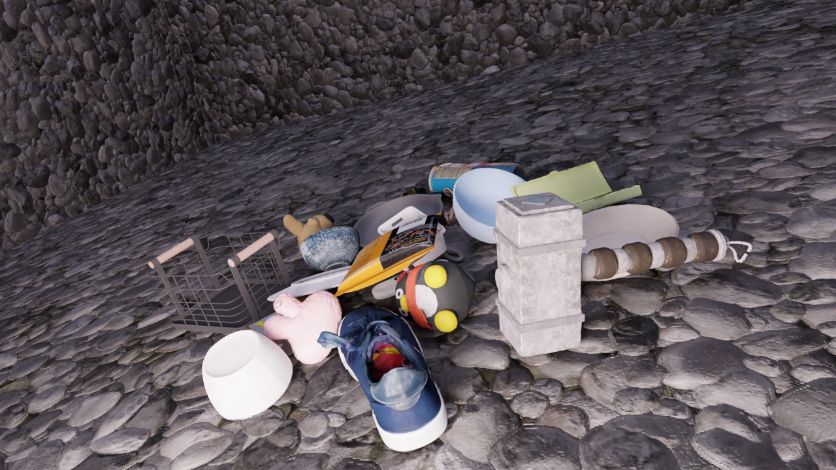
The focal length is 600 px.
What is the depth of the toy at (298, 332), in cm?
85.3
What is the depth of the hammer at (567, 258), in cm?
71.3
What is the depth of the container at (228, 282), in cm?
108.8
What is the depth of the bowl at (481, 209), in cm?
103.5
